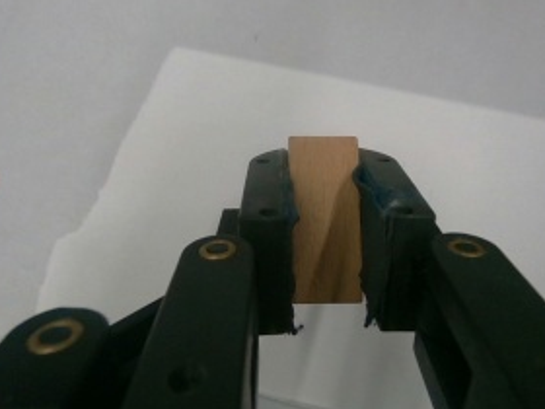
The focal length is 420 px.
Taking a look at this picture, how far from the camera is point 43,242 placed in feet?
0.46

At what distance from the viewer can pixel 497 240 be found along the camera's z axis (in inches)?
5.10

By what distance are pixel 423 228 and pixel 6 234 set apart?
0.13 metres

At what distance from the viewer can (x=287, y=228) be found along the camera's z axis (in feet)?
0.26

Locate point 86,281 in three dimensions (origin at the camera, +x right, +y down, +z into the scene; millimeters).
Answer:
(-59, 24, 137)

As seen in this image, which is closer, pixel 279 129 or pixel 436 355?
pixel 436 355

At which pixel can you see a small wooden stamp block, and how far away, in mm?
(326, 219), 99 mm

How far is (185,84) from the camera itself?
15.1 centimetres

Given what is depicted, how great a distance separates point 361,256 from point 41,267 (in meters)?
0.10

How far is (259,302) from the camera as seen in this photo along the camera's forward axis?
0.272ft

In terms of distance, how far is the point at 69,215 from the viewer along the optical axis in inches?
5.61

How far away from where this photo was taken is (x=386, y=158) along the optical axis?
0.329 feet

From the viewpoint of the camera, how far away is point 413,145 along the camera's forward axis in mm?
140

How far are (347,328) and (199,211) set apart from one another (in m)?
0.06

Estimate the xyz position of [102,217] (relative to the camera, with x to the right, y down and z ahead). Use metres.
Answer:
(-0.056, 0.004, 0.142)

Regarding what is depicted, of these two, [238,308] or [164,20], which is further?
[164,20]

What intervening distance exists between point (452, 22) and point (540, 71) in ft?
0.12

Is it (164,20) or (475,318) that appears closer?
(475,318)
